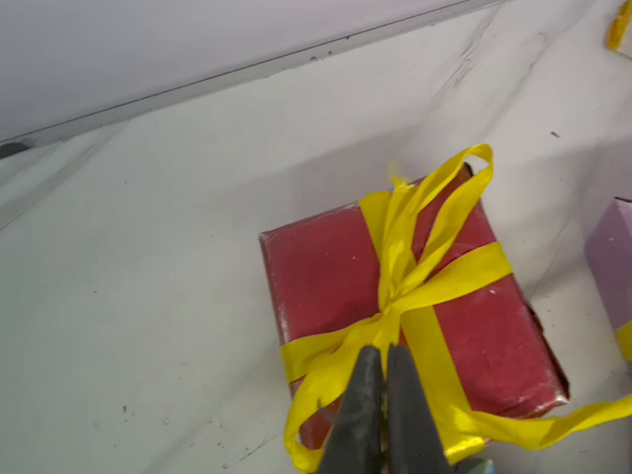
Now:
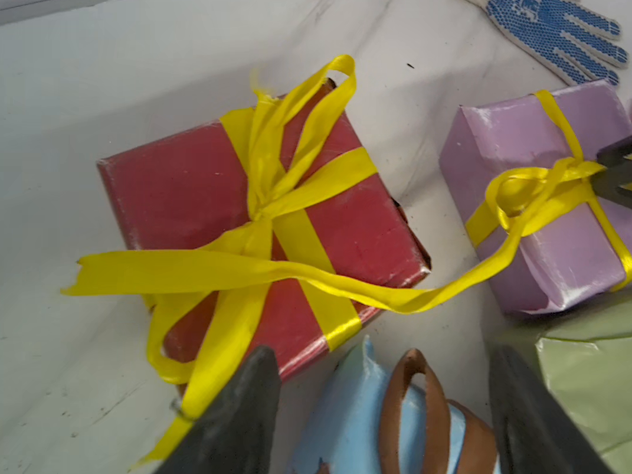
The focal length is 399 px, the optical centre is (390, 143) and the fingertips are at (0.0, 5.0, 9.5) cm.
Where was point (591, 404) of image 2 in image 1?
out of view
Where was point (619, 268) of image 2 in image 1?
out of view
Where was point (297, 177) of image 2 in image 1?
[427, 271]
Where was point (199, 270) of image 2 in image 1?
[333, 364]
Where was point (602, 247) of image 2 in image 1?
out of view
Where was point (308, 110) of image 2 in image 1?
[443, 198]
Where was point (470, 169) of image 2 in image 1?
[625, 273]
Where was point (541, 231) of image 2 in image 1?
out of view
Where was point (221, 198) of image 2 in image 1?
[355, 283]
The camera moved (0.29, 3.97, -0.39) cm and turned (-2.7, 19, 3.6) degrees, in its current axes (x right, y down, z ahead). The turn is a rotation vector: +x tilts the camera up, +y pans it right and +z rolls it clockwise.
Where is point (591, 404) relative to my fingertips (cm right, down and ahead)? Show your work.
Same point in image 1: out of view, so can't triangulate
Estimated depth ≈ 22.9 cm
Right of the camera ≈ 11.6 cm
Down from the camera ≈ 14.1 cm
Offset = (right, down, depth) - fingertips = (11.6, 14.1, 22.9) - (0.0, 5.0, 9.5) = (11.6, 9.1, 13.4) cm
Between the fingers? no
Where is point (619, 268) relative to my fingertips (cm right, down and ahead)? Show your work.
Same point in image 1: out of view, so can't triangulate
Estimated depth ≈ 25.7 cm
Right of the camera ≈ 14.8 cm
Down from the camera ≈ 7.6 cm
Offset = (right, down, depth) - fingertips = (14.8, 7.6, 25.7) - (0.0, 5.0, 9.5) = (14.8, 2.6, 16.2) cm
Between the fingers? no
